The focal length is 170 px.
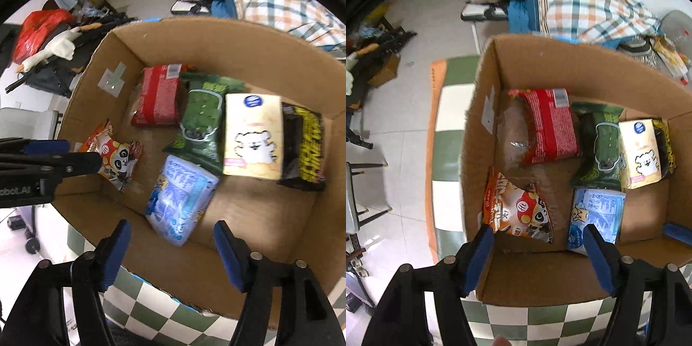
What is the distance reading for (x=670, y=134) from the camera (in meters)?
0.213

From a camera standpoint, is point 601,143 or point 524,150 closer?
point 601,143

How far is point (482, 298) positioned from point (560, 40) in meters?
0.248

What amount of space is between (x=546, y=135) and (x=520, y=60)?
9.1 cm

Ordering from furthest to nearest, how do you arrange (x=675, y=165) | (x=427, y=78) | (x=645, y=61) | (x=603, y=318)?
(x=427, y=78) > (x=645, y=61) > (x=603, y=318) > (x=675, y=165)

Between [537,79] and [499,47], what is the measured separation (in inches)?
2.78

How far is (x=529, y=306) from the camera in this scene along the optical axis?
0.368 ft

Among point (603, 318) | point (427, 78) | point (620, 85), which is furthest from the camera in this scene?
point (427, 78)

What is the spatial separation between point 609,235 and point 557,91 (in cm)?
19.3

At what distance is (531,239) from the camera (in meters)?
0.218

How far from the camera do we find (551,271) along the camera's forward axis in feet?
0.552

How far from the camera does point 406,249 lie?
3.112ft

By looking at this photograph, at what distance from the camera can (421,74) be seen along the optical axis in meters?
0.905

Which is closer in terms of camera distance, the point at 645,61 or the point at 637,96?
the point at 637,96

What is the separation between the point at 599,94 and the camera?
201 mm

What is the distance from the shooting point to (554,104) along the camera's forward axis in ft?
0.605

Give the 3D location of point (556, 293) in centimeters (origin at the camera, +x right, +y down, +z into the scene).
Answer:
(3.3, 11.6, 12.8)

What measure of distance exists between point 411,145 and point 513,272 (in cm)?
107.2

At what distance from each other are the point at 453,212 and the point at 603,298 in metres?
0.218

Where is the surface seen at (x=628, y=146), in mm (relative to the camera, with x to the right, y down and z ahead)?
(138, -36, 177)

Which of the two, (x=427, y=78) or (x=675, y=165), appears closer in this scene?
(x=675, y=165)

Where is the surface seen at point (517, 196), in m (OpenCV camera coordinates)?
(-0.002, 0.024, 0.166)

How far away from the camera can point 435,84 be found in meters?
0.243
